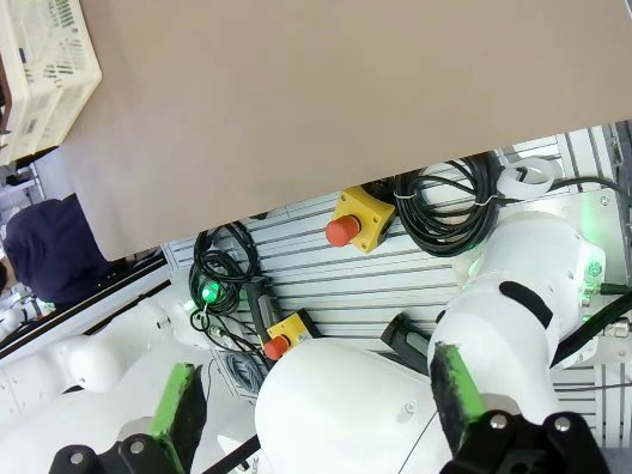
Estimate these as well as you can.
### Could you tell me how far apart the spot at pixel (482, 64) and the spot at pixel (164, 339) really are, in inches?
approximately 34.5 inches

### Let me know the depth of the spot at pixel (207, 242). Report lengths in inches.
approximately 36.7 inches

### Compute the norm of the vector from the spot at pixel (257, 163) to the spot at pixel (109, 55). Report lengths in inches.
approximately 16.8 inches

### If I'm looking through this camera, how far away is the spot at pixel (164, 339), in inches?
approximately 37.4 inches

### Depth-wise, the spot at pixel (411, 26) or the spot at pixel (257, 163): which comes first?
the spot at pixel (411, 26)

